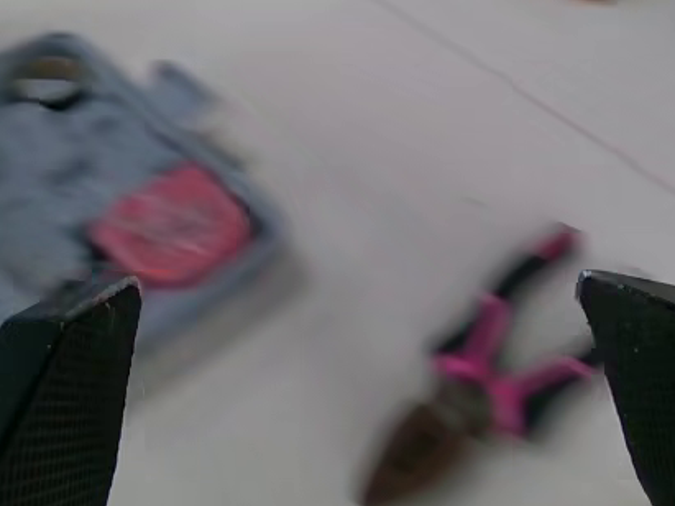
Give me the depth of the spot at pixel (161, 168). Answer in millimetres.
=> roughly 306 millimetres
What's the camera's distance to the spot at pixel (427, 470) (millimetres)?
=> roughly 220 millimetres
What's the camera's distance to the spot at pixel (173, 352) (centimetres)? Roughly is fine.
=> roughly 25 centimetres
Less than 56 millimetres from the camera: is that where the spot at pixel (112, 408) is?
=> no
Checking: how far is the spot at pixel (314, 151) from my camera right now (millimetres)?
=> roughly 333 millimetres
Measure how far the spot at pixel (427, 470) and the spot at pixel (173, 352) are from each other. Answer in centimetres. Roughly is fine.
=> roughly 11 centimetres
